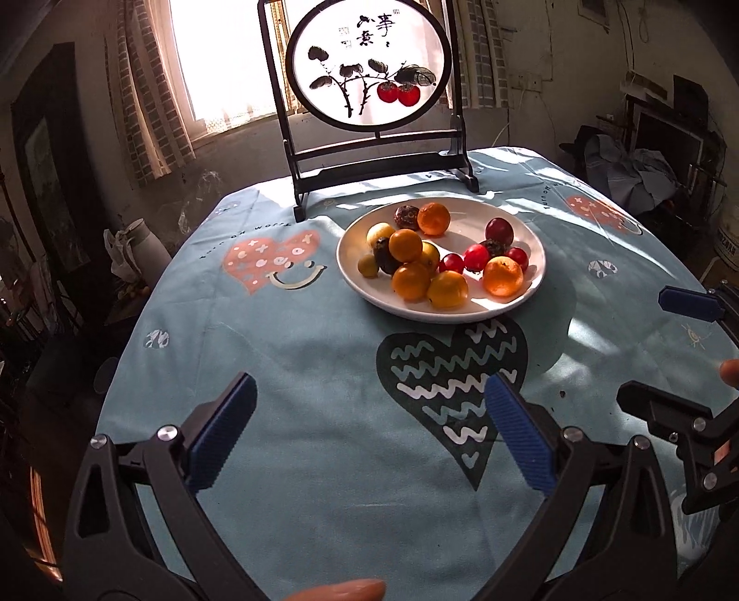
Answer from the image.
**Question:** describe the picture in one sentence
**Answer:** Black gripper jaws with blue pads reach over a blue patterned tablecloth toward a white plate of mixed fruit, with a round painted screen on a dark stand behind it near a bright window.

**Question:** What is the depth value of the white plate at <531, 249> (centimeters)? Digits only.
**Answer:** 31.5

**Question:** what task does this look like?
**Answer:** Likely picking or sorting fruit

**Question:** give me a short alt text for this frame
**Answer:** Gripper facing a tabletop still life

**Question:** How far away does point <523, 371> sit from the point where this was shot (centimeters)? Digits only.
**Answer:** 22.9

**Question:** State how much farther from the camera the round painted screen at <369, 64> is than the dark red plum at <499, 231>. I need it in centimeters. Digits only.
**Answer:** 6.4

